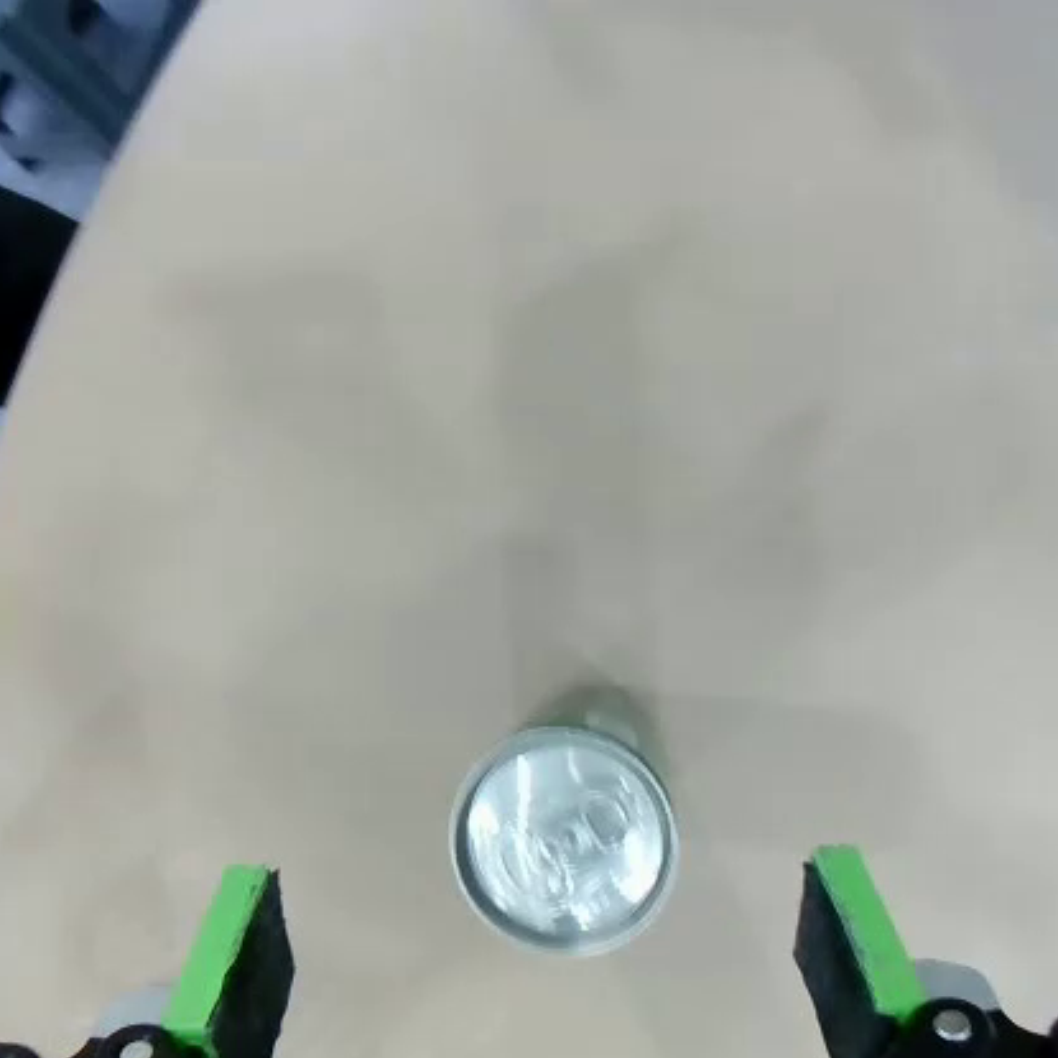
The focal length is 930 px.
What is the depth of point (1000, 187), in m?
0.319
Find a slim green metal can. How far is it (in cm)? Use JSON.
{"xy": [564, 842], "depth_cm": 20.7}
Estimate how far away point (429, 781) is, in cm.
34.2
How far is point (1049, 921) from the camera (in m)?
0.320
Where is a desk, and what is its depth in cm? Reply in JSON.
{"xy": [804, 383], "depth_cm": 32.8}
